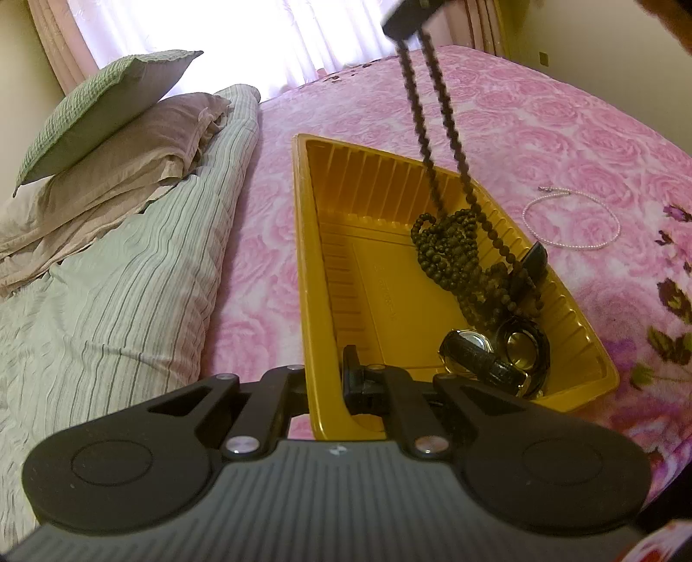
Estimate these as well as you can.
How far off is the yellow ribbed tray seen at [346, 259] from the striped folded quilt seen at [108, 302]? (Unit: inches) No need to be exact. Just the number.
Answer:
10
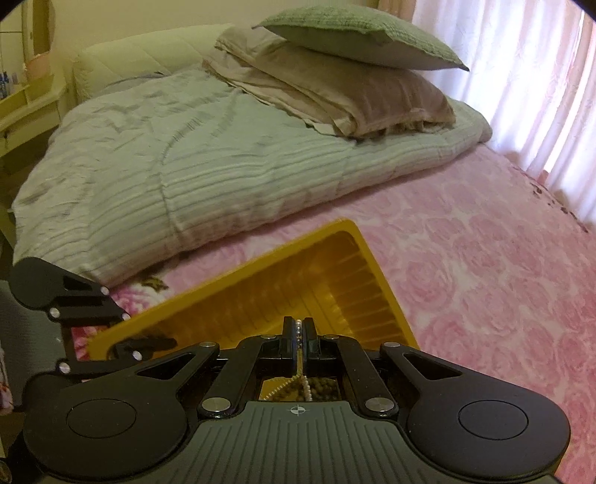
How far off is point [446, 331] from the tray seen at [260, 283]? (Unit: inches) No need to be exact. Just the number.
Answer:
11
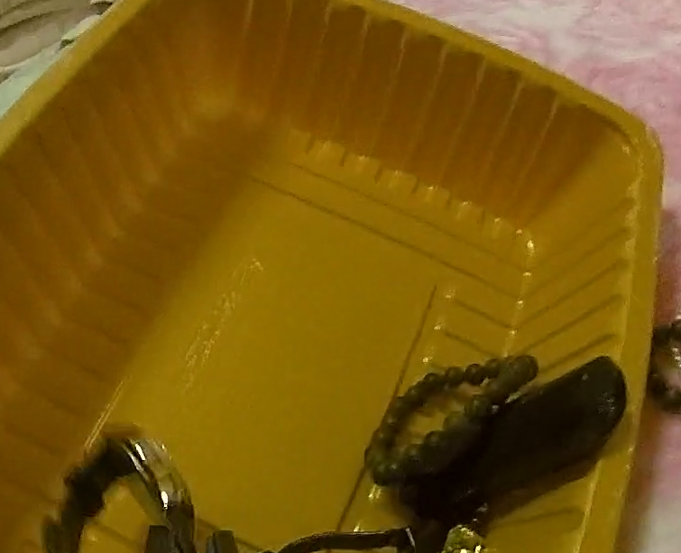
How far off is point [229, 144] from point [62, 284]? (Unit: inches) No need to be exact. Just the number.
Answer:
4
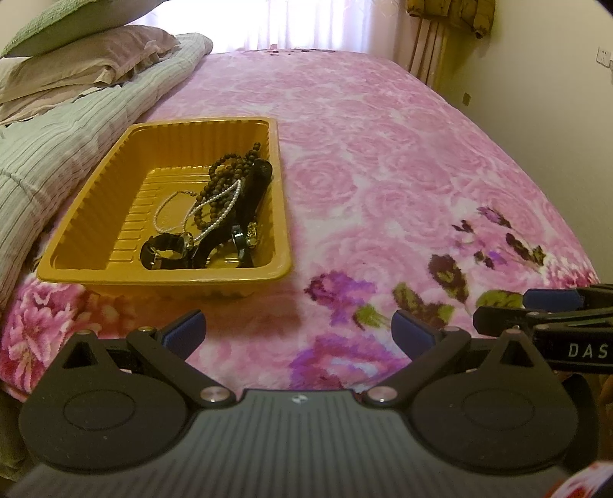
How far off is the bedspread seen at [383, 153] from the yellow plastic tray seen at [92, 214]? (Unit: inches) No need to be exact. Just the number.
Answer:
16
